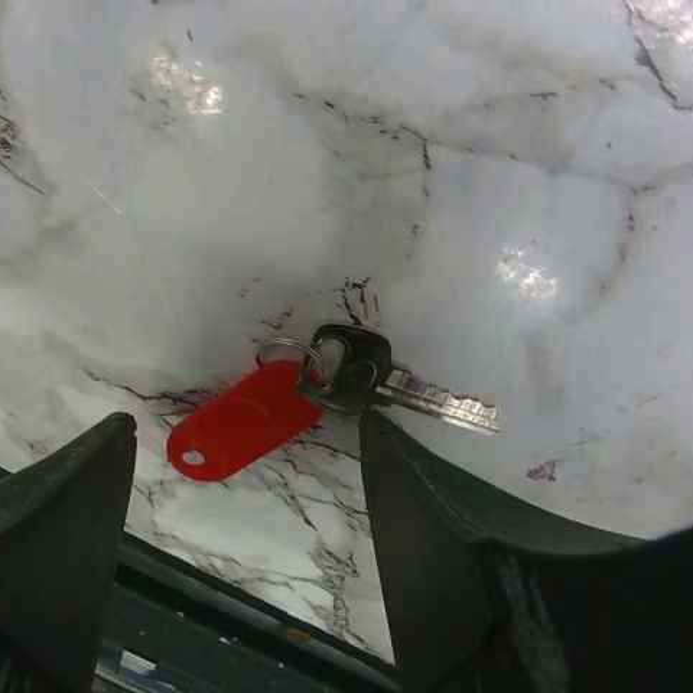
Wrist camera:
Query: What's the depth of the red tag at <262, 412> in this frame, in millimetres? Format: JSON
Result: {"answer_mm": 147}
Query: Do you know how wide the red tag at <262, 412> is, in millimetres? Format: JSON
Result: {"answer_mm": 20}
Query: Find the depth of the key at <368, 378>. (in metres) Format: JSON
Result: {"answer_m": 0.140}
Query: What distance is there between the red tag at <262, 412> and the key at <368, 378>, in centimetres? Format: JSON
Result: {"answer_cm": 2.9}
